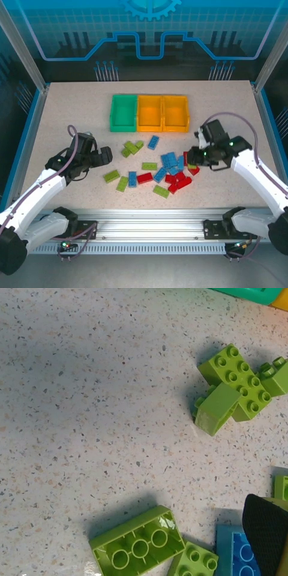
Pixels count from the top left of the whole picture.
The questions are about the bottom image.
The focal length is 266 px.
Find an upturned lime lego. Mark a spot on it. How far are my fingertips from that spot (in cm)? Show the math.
Where the fingertips would meet: at (117, 509), depth: about 9.3 cm
Upturned lime lego: at (137, 544), depth: about 19.6 cm
Forward = object depth - fingertip depth = 19.6 - 9.3 = 10.3 cm
Right of the fingertips: about 1.7 cm
Down from the fingertips: about 6.4 cm
Distance = sqrt(forward^2 + right^2 + down^2) = sqrt(10.3^2 + 1.7^2 + 6.4^2) = 12.2 cm
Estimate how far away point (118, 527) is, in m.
0.201
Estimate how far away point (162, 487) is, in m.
0.220
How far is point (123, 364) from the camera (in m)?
0.227
